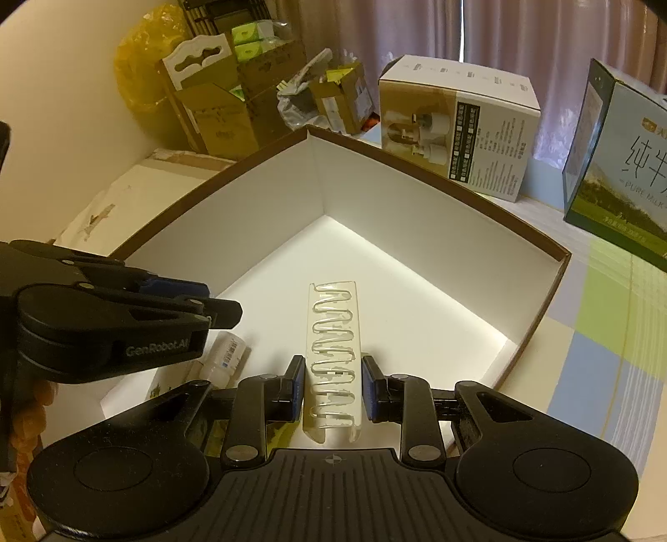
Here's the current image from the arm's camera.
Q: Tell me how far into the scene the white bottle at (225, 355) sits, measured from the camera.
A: 9.5 inches.
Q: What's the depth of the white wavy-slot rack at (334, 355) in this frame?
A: 5.2 inches.
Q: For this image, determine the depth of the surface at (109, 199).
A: 41.2 inches.
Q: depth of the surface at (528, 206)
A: 12.9 inches.
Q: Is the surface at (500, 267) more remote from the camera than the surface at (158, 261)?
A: No.
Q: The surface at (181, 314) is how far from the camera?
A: 5.0 inches.
